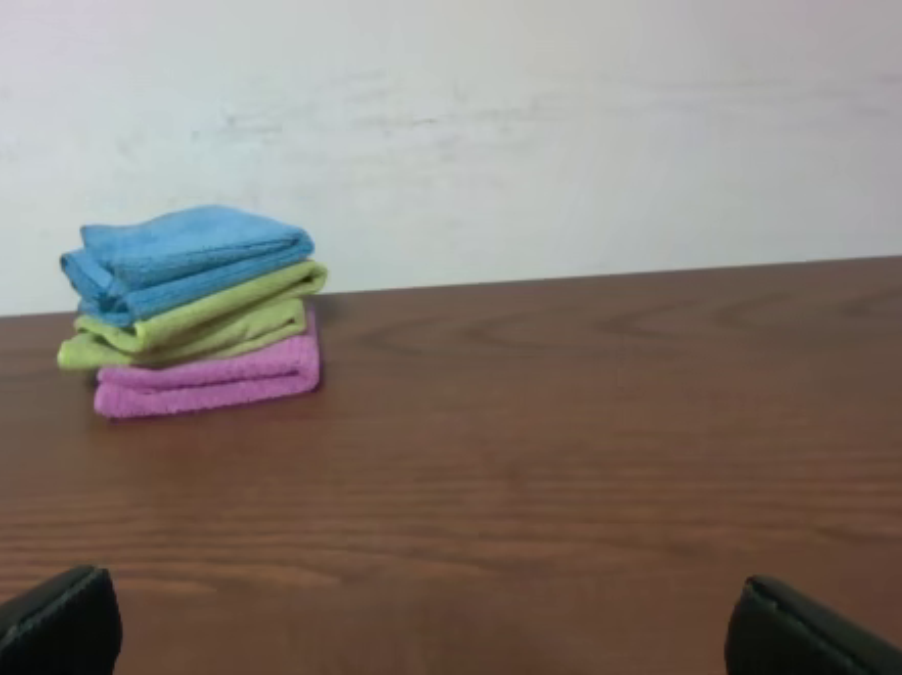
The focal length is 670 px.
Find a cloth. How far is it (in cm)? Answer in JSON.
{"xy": [152, 264], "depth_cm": 43.0}
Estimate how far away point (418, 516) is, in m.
0.360
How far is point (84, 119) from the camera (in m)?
0.601
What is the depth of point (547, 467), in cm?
38.8
